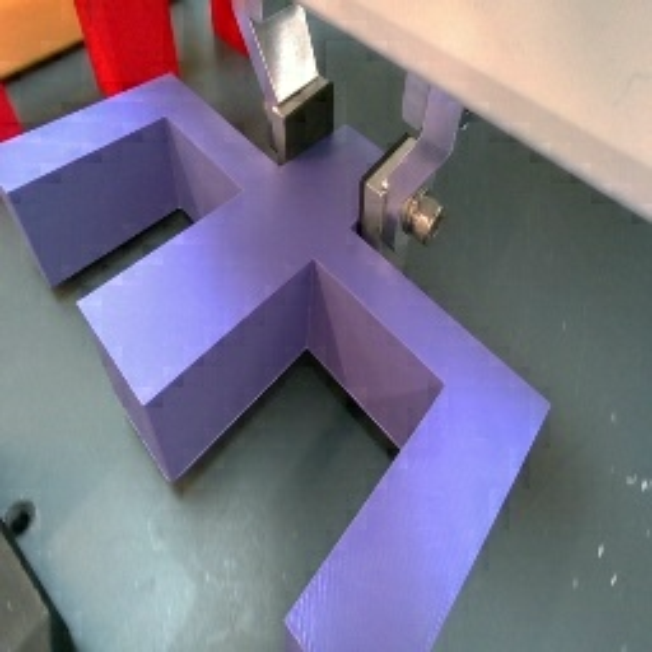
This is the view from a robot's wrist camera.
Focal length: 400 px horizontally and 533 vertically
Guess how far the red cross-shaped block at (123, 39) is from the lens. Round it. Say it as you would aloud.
Seventeen centimetres.
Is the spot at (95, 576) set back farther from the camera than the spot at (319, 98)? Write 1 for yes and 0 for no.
0
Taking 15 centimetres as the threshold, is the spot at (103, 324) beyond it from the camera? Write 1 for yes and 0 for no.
0
